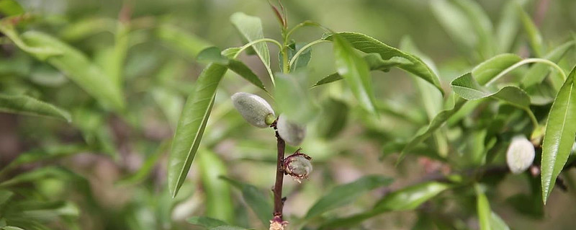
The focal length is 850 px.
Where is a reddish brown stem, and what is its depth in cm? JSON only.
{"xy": [279, 177], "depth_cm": 35.9}
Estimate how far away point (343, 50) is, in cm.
32.2
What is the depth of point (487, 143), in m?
0.422
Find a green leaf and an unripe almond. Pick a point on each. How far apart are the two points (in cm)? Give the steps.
Green leaf: at (192, 125), depth ~ 33.9 cm
Unripe almond: at (253, 109), depth ~ 34.6 cm
Gap in the image plane ~ 2.5 cm
Depth gap = 34.6 - 33.9 = 0.7 cm
Distance = sqrt(gap in the image plane**2 + depth gap**2) = sqrt(2.5**2 + 0.7**2) = 2.6 cm
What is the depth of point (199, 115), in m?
0.338
